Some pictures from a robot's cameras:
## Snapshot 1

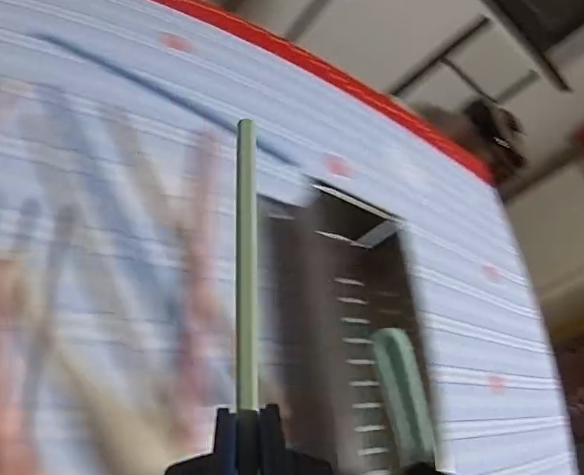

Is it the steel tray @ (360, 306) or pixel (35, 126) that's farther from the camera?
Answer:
The steel tray @ (360, 306)
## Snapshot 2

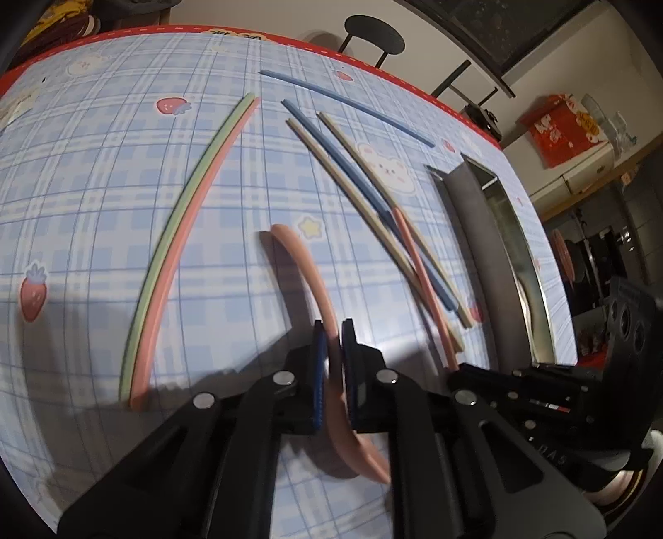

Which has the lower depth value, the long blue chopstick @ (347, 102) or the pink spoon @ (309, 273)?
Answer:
The pink spoon
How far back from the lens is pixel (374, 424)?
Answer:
0.07 m
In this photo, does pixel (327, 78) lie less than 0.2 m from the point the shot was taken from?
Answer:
No
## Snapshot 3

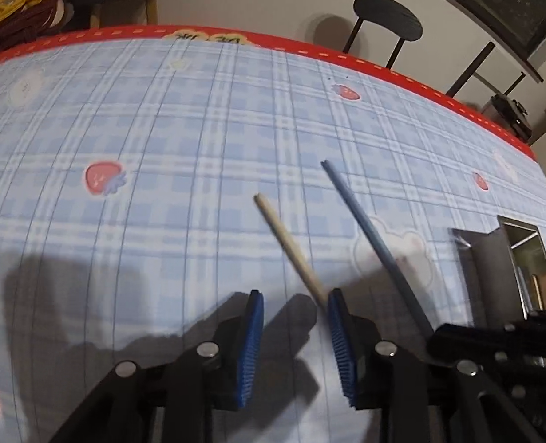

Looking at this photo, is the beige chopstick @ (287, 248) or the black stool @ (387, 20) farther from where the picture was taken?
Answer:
The black stool
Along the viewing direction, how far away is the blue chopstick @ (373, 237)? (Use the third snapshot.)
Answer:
0.16 m
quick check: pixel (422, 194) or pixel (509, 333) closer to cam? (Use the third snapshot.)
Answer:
Pixel (509, 333)
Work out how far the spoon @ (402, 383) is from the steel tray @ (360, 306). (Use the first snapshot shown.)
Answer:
0.14 m
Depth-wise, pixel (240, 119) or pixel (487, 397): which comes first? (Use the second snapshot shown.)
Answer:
Pixel (487, 397)
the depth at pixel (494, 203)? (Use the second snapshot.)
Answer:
0.28 m
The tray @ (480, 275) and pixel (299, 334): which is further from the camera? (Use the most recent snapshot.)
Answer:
The tray @ (480, 275)
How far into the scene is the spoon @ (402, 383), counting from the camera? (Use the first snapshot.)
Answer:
0.22 m
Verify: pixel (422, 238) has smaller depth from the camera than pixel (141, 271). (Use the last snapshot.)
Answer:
No
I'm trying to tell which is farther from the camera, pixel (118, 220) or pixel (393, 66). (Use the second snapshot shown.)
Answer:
Pixel (393, 66)
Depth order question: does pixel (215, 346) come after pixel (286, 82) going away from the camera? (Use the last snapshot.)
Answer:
No
